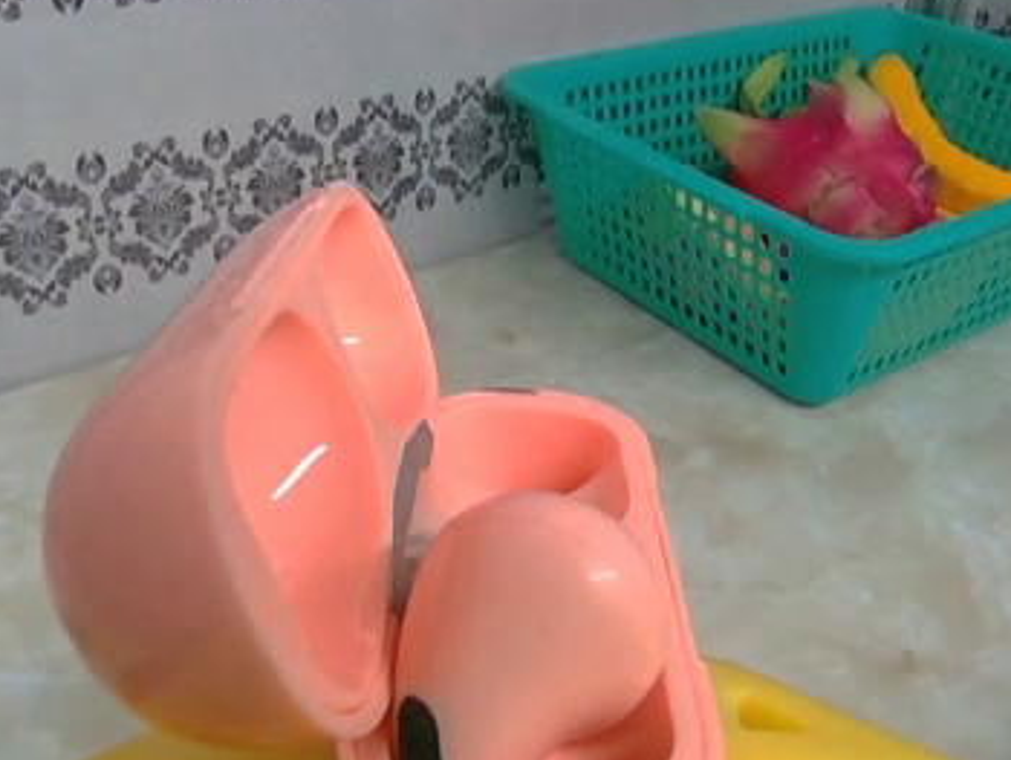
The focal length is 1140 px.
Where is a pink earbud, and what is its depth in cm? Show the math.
Position in the image: (535, 619)
Opposite edges: (400, 639), (659, 665)
Apparent size = sqrt((659 - 400)^2 + (665 - 639)^2) = 260 px
Real size ≈ 1.5 cm
Distance from the camera = focal length * real size / apparent size = 1140 * 1.5 / 260 = 6.6 cm
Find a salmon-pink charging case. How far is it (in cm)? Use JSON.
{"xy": [238, 504], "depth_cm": 5.7}
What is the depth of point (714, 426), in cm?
52.5
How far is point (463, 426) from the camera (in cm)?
10.2
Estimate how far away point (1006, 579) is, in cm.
44.4
